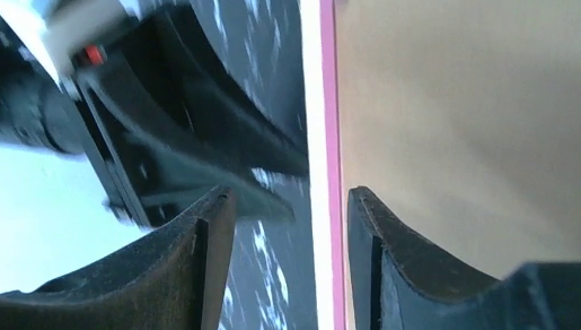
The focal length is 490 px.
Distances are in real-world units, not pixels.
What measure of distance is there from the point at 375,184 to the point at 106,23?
0.497 ft

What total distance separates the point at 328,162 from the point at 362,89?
0.043 metres

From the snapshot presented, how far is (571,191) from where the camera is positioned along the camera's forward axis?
5.90 inches

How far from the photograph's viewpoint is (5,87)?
10.68 inches

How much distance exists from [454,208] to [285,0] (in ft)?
0.471

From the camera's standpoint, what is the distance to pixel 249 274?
42.8 cm

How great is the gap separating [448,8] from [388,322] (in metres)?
0.128

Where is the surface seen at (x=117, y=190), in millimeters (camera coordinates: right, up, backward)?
(-90, -13, -260)

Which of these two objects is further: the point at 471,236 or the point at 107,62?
the point at 107,62

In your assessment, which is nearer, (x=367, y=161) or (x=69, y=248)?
(x=367, y=161)

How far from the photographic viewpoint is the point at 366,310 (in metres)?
0.101

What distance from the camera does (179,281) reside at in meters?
0.088

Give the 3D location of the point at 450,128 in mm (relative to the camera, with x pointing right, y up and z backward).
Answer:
(61, 14, -183)

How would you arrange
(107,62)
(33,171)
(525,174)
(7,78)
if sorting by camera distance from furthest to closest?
1. (33,171)
2. (7,78)
3. (107,62)
4. (525,174)

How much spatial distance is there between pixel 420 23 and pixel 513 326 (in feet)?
0.525

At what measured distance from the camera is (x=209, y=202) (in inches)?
5.03

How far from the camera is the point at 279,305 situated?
1.277 ft

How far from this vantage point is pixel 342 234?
26.3 centimetres

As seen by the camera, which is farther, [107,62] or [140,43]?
[140,43]

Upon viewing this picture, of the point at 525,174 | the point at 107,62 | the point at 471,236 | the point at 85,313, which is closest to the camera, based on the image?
the point at 85,313

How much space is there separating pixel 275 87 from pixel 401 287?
0.238 m

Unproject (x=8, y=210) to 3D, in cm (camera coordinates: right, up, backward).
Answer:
(-31.5, -5.0, -56.1)

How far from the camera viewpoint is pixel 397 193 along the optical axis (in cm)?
22.1
